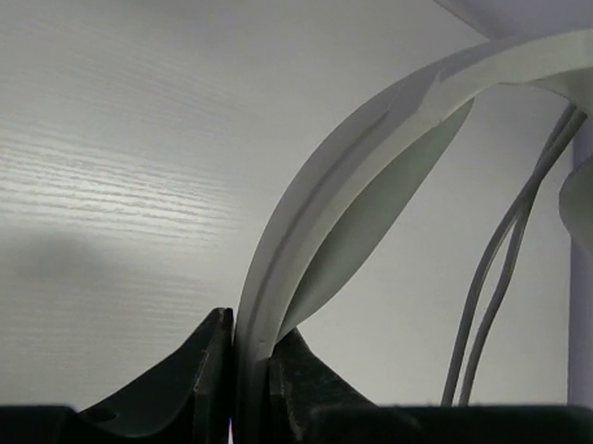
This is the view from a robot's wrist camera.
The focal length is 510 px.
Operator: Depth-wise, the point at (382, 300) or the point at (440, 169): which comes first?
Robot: The point at (382, 300).
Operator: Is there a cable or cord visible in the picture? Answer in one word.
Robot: Yes
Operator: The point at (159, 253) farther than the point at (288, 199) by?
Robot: 211 mm.
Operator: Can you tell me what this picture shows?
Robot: A dark gripper is holding a pale, curved band that looks like part of a pair of headphones, with thin cords beside it and a light, wood-grained surface behind.
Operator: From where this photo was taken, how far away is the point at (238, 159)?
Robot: 382 mm.
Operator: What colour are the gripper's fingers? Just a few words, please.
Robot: Black or very dark
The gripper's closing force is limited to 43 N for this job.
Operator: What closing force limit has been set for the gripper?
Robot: The closing force limit is 43 N.
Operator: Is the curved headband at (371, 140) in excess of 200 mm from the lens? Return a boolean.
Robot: False
